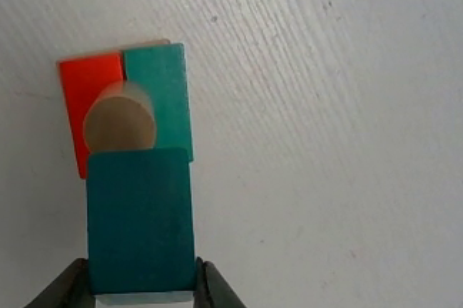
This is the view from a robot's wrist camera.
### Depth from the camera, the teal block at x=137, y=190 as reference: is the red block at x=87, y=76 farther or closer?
farther

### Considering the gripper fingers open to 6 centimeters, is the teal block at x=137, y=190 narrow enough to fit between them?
yes

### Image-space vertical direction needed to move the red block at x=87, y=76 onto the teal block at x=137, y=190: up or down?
down

